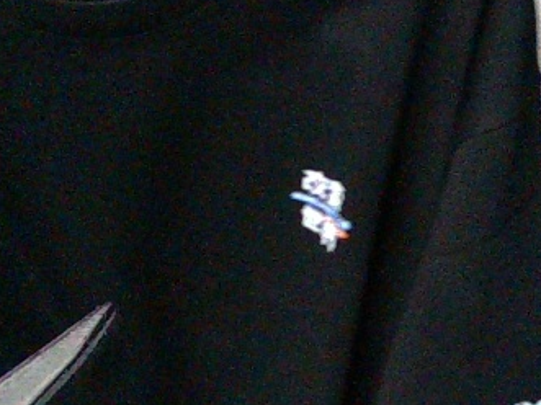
Lateral shift needed to align the end effector with the T-shirt at 213,54 (m)? -> 0.060 to the left
What distance along the pointing axis separates the jaws from the T-shirt at 213,54 (m)? Leave out the unit. -> 0.210
